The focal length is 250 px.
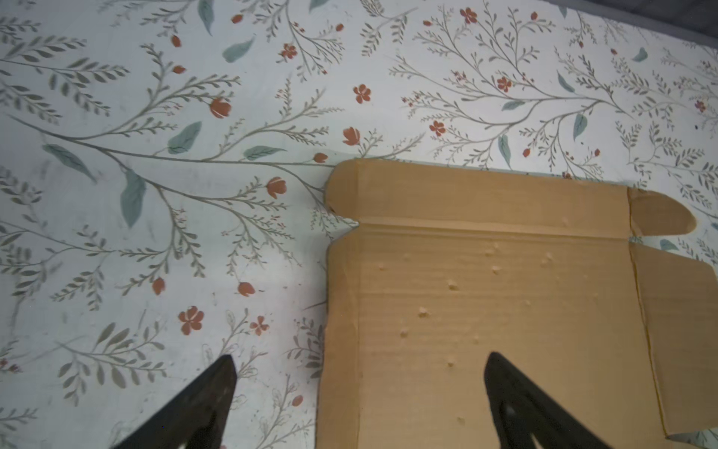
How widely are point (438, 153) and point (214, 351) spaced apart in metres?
0.228

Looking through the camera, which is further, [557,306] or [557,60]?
[557,60]

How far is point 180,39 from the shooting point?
202mm

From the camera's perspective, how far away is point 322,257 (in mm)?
196

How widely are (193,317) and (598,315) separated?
1.103 feet

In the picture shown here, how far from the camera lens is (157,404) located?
0.163 m

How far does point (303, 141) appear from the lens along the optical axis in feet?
0.679

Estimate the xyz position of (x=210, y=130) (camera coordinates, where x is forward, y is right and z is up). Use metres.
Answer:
(0.195, -0.115, 0.068)

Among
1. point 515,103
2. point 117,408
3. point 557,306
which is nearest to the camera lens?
point 117,408

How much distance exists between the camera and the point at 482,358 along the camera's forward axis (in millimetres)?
204

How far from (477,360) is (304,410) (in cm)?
13.8

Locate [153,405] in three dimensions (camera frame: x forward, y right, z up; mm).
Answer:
(163, -133, -109)

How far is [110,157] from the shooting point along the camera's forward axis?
0.180 m

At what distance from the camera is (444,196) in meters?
0.221

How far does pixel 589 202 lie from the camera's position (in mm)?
243

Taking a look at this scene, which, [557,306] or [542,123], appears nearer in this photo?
[557,306]

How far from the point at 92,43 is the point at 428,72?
0.271m

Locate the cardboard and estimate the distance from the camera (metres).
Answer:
(485,311), 0.211 metres
